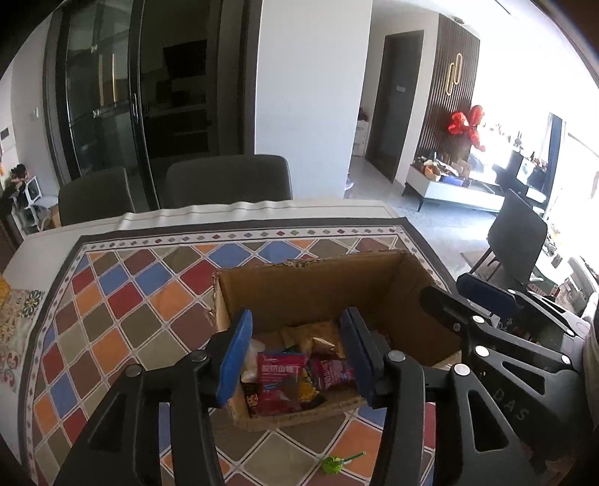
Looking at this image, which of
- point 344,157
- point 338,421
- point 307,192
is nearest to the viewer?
point 338,421

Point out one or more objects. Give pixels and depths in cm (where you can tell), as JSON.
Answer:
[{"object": "open cardboard box", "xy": [318, 288], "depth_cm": 26.7}, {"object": "small green lollipop", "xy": [333, 464]}, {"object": "colourful tablecloth", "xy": [124, 299], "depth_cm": 34.1}, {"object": "pink yogurt hawthorn packet", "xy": [279, 385], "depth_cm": 22.8}]

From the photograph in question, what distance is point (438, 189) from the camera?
197.5 cm

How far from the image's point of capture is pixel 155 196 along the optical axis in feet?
4.49

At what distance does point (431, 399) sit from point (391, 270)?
0.764ft

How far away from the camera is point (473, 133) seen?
66.18 inches

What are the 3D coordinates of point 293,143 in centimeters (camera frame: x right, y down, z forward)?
(-1.9, -64.0, 122.2)

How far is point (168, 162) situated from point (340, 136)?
8.006 ft

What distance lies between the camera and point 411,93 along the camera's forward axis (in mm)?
1968

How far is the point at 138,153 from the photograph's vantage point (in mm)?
1118

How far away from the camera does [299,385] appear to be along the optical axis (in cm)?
23.3

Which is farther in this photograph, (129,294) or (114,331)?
(129,294)

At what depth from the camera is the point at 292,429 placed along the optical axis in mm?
228

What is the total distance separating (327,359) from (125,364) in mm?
309

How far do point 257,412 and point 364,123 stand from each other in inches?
143.91

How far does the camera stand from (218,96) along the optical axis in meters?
1.12

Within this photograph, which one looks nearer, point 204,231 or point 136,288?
point 136,288

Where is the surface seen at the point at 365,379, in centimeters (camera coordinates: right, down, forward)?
(2.6, 4.8, 7.6)
